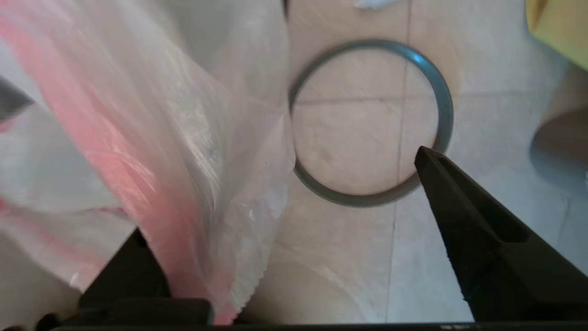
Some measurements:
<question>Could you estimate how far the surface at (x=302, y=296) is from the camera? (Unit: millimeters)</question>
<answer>563 mm</answer>
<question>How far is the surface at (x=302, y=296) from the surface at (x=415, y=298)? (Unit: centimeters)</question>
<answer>22.1 cm</answer>
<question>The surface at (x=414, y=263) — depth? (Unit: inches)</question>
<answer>21.3 in</answer>
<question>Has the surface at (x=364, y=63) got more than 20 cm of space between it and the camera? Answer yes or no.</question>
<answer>Yes</answer>
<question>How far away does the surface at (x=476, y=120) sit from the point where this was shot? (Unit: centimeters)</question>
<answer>45.4 cm</answer>
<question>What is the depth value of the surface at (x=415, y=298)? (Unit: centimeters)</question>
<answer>57.0 cm</answer>
